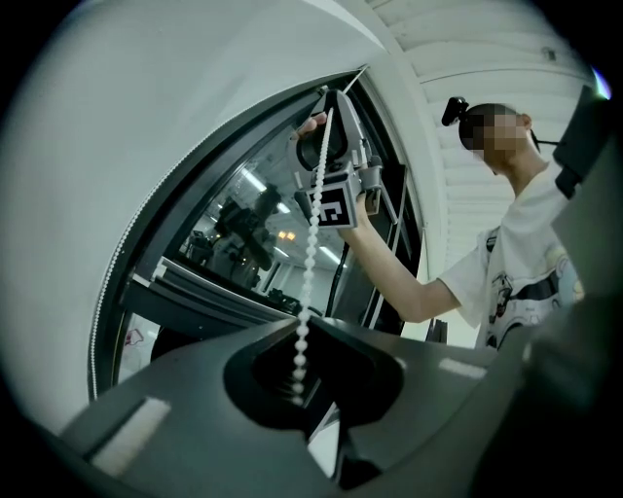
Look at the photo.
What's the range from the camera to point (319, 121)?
It's roughly 145 millimetres from the lens.
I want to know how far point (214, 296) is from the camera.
It's 236 millimetres away.
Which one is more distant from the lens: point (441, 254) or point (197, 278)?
It would be point (441, 254).
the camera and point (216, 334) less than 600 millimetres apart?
yes
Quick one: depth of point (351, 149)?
167 millimetres or so.
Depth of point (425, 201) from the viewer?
Maybe 1207 millimetres.
